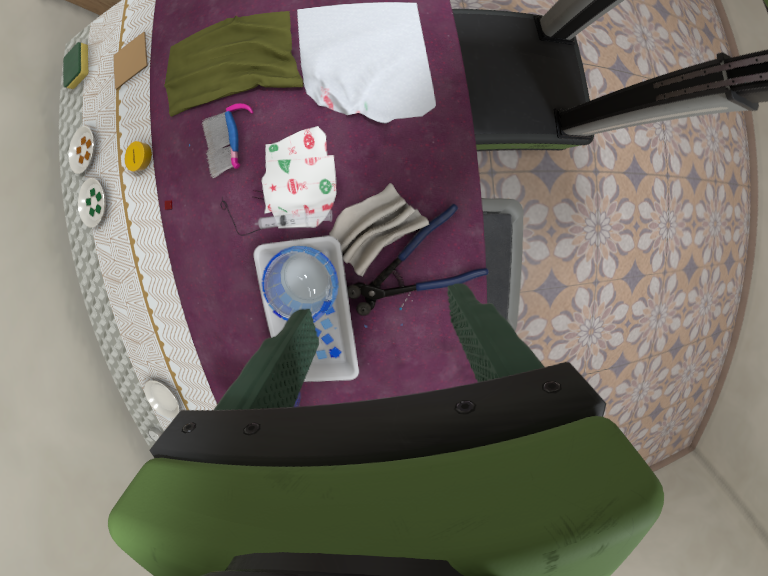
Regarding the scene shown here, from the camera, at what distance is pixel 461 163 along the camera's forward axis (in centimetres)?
42.2

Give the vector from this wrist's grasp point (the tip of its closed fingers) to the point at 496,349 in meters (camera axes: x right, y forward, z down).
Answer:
(0.040, -0.082, 0.005)

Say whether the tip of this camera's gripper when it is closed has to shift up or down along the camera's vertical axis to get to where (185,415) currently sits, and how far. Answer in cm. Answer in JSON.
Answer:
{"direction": "down", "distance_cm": 2.0}

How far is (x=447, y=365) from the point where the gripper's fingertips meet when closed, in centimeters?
36.5

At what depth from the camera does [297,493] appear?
0.047m

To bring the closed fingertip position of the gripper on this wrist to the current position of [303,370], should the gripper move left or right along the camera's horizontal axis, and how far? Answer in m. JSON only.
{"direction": "left", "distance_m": 0.039}

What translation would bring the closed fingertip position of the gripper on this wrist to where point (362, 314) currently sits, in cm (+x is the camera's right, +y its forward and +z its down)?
(-3.0, 29.0, 2.3)

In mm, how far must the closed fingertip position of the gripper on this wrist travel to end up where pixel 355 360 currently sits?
320

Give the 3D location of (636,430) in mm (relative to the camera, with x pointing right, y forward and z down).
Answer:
(1703, 1529, 961)

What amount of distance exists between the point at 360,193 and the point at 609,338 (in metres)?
1.525

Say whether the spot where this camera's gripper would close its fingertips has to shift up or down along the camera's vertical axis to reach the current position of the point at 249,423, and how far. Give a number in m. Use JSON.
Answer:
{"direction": "down", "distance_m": 0.018}

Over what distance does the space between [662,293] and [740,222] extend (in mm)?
945

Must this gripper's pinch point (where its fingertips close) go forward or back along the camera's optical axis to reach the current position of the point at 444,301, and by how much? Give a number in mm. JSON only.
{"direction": "forward", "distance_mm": 297}

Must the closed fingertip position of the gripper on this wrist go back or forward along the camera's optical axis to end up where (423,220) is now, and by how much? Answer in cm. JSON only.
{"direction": "forward", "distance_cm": 24.9}

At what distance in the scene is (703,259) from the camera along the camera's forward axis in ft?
3.875

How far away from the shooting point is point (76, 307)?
1.741ft

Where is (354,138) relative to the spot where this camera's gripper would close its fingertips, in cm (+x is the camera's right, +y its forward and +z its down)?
(-4.0, 23.0, -22.7)

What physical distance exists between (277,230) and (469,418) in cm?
44.8

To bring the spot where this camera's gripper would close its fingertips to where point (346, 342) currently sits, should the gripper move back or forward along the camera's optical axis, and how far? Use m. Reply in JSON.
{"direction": "forward", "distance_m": 0.305}

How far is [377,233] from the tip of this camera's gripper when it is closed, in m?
0.282
